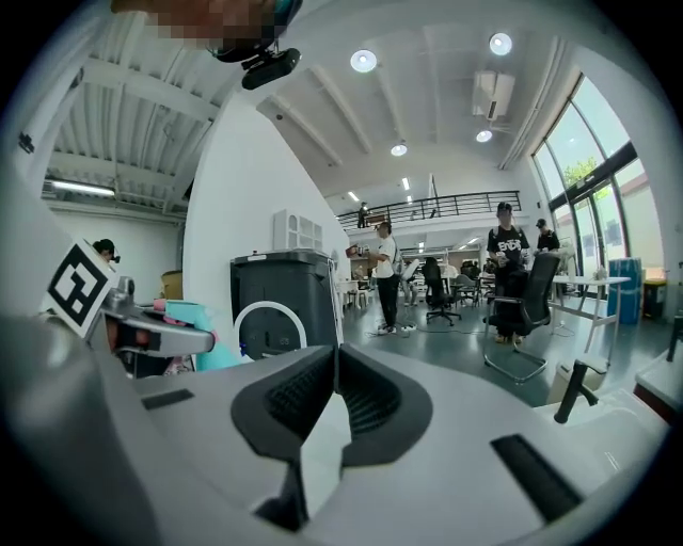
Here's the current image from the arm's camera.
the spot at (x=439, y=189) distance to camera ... 4.88 meters
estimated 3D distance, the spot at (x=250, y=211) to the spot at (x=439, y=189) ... 5.97 meters
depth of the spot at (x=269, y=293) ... 0.83 meters
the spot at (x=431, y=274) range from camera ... 2.36 meters
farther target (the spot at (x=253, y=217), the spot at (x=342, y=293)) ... the spot at (x=342, y=293)
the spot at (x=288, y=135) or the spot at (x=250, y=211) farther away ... the spot at (x=288, y=135)
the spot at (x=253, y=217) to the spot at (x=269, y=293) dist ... 1.44 meters
